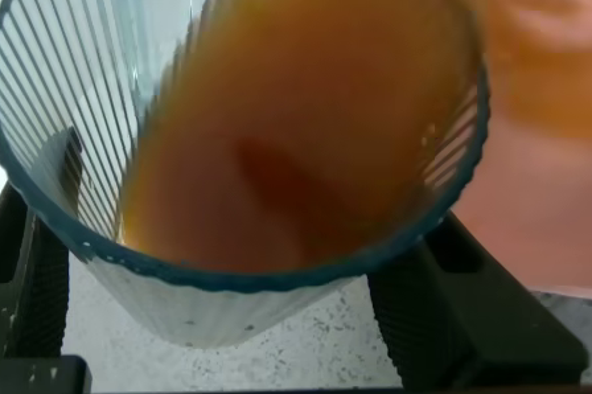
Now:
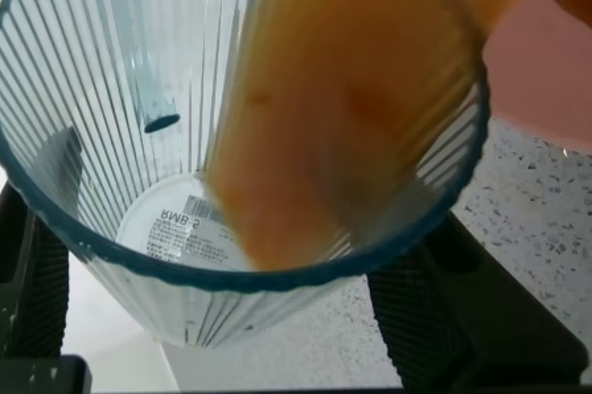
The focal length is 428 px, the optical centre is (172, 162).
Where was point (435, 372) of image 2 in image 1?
on the gripper
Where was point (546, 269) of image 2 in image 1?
[372, 354]
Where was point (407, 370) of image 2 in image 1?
on the gripper
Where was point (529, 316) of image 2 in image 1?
on the gripper
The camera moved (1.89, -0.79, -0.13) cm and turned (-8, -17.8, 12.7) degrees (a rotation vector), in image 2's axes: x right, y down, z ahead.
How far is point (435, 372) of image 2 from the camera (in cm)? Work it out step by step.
Same point in image 1: it moves with the camera, so can't triangulate
Estimated depth ≈ 7.5 cm
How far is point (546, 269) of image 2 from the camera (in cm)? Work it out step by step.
Same point in image 1: (372, 354)
Lens distortion: small
Corrected for the turn = (372, 354) rotated by (8, 17.8, -12.7) degrees = (593, 250)
Shift in x = 593 - 546 = 47 px
Pixels from centre = 593 - 172 = 421 px
Depth = (focal length × move right - pixels from centre × move ahead) / shift = (428 × 1.89 - 421 × (-0.13)) / 47 = (808.92 - (-54.73)) / 47 = 863.65 / 47 = 18.4 cm
